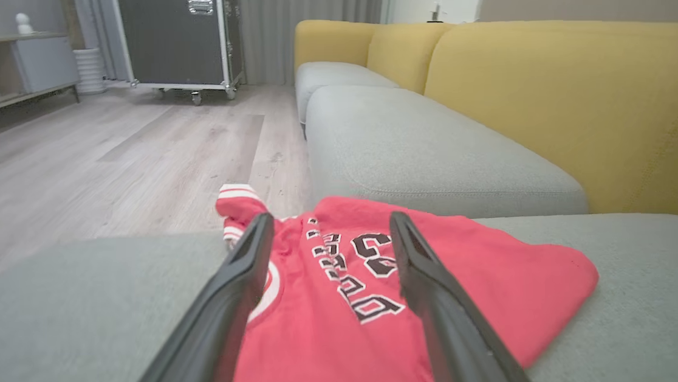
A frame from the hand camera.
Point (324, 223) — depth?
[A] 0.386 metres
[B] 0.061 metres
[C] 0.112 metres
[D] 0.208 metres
[A]
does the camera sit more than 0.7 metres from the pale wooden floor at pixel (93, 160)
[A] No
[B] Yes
[B]
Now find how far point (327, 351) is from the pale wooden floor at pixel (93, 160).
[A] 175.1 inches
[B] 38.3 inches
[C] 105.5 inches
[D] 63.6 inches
[D]
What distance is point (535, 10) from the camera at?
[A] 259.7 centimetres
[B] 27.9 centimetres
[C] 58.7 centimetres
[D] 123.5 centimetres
[D]
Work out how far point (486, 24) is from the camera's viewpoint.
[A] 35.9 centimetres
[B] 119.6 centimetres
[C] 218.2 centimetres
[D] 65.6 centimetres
[B]
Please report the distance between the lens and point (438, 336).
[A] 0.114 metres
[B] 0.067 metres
[B]
